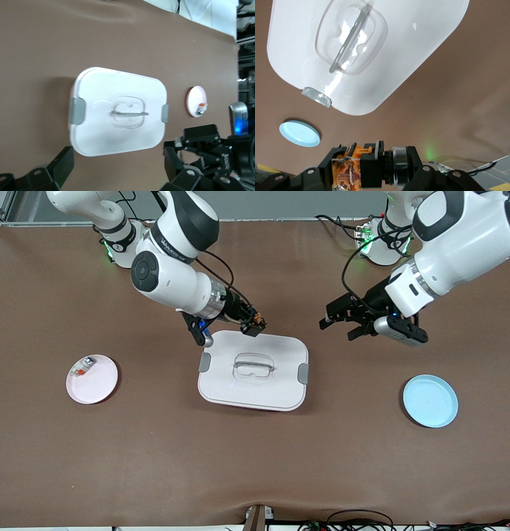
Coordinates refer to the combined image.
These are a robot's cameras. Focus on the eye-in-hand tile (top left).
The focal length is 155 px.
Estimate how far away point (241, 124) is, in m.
0.303
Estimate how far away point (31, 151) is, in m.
0.451
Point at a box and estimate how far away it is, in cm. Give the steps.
Pixel: (99, 91)
Edge pixels: (116, 153), (120, 71)
Apparent span = √((120 − 116)² + (153 − 71)²) = 82 px
Physical span ≈ 23.6 cm
Distance = focal length × physical span ÷ apparent span = 155 × 23.6 ÷ 82 = 44.6 cm
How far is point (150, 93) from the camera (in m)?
0.510
